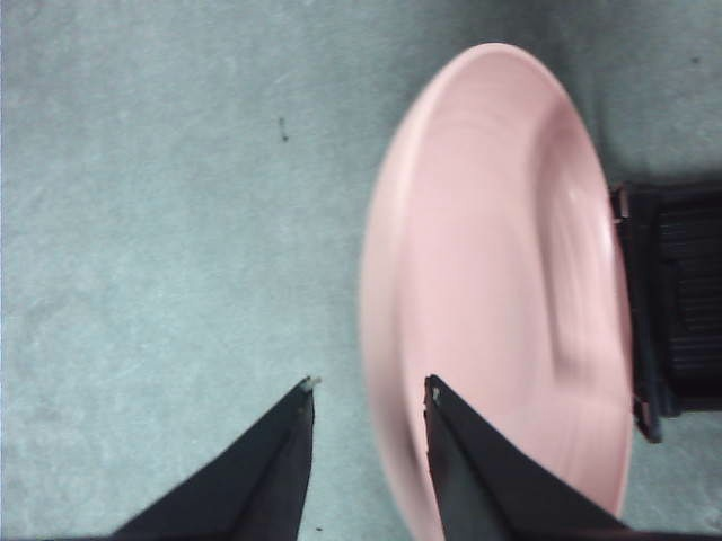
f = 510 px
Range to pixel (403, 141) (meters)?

Pixel (403, 141) sits about 0.145 m away.

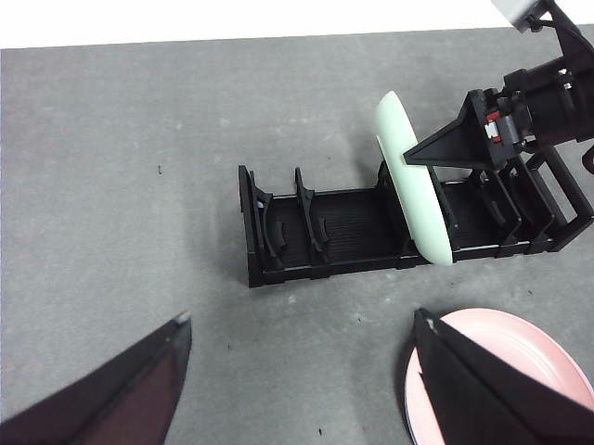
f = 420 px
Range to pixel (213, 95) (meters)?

Pixel (213, 95) sits about 0.652 m away.

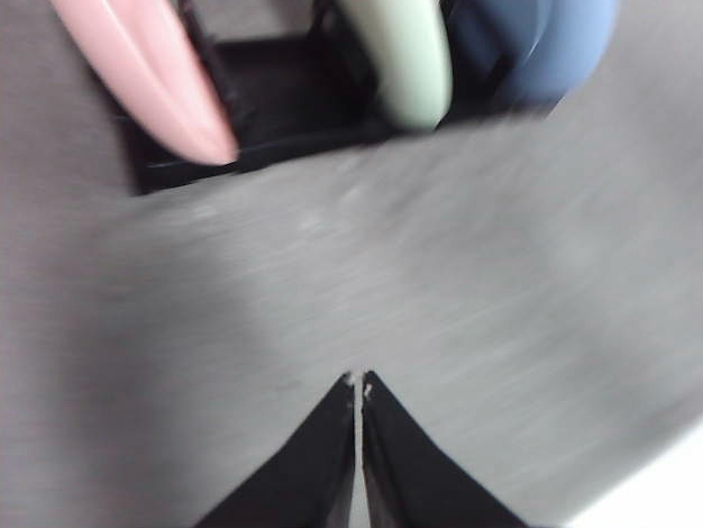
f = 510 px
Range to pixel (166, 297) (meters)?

Pixel (166, 297) sits about 0.332 m away.

